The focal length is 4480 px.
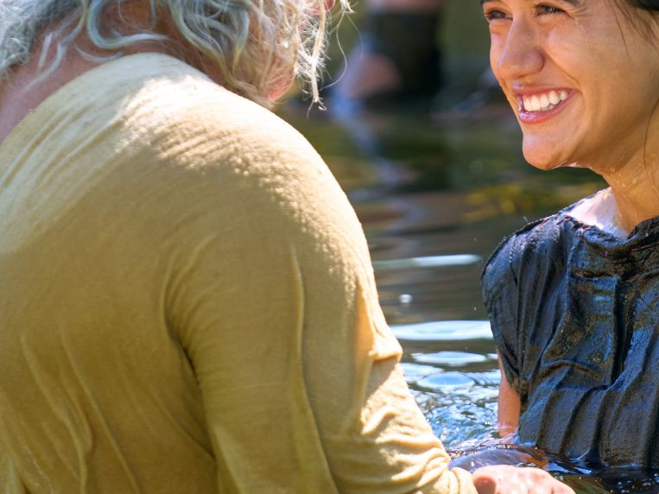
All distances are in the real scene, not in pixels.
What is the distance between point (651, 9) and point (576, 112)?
0.22 meters

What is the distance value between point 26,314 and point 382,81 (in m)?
8.79

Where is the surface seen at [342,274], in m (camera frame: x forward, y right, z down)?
(5.83, 0.02, 0.04)

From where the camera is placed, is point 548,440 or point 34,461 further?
point 548,440

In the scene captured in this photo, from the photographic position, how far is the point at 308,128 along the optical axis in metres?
14.0

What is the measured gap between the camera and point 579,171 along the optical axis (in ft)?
40.8

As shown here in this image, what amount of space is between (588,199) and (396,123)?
6238mm

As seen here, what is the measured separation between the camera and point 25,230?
568 centimetres

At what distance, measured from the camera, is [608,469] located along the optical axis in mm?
7275

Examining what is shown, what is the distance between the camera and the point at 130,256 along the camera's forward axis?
5.64m

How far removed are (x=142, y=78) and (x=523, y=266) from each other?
6.92 feet

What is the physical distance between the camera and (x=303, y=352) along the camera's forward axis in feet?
19.0

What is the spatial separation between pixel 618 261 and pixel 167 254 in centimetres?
184

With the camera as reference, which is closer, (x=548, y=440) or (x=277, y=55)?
(x=277, y=55)

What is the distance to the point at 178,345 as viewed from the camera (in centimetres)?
581

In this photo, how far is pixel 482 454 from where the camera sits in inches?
291

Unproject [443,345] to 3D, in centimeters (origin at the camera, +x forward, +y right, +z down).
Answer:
(963, 25, 21)

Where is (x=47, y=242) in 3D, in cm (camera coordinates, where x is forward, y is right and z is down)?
(565, -35, -1)

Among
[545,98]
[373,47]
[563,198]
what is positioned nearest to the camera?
[545,98]

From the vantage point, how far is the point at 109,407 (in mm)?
5852

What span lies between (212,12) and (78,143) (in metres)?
0.41

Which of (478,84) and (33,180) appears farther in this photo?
(478,84)

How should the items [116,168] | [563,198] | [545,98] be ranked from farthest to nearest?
[563,198]
[545,98]
[116,168]
